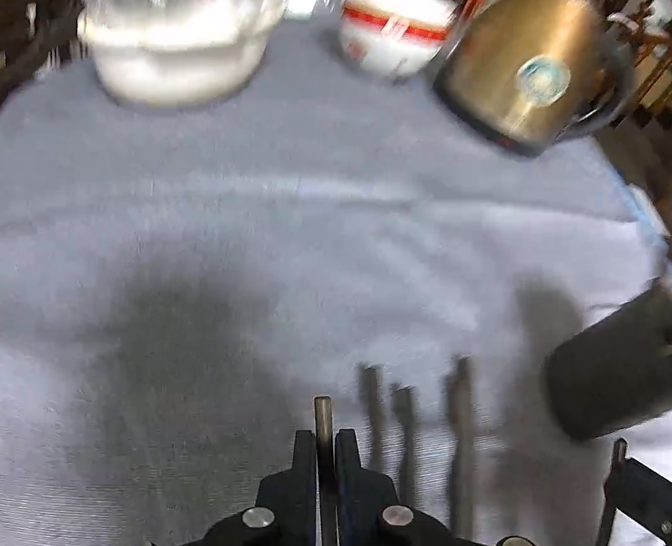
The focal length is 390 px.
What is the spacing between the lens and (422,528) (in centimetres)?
6.9

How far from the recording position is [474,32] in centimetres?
35.2

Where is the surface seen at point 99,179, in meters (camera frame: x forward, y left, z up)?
(0.241, 0.167, 0.075)

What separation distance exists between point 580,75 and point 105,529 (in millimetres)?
541

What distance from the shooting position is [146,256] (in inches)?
8.51

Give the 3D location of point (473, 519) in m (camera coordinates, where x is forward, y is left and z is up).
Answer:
(0.177, -0.080, -0.134)

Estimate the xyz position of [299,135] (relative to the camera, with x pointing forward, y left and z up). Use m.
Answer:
(0.313, 0.029, 0.117)

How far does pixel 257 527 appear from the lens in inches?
2.65

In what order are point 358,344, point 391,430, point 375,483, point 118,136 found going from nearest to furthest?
point 375,483 → point 391,430 → point 358,344 → point 118,136

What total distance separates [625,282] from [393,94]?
1.076ft

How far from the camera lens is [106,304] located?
19.3 cm

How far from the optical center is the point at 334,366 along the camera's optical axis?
0.684 ft

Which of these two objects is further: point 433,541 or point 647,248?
point 647,248

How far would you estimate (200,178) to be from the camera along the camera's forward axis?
261 mm

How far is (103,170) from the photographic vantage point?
0.246 metres

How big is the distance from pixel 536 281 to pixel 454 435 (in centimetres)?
16.0

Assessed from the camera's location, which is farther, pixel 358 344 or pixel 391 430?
pixel 358 344

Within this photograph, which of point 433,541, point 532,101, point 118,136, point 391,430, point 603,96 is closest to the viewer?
point 433,541

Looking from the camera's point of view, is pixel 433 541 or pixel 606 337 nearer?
pixel 433 541

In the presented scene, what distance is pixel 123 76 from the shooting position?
10.56 inches

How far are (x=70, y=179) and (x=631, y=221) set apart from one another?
0.636 m

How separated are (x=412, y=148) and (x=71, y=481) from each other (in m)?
0.357

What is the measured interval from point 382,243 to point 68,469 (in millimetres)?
236
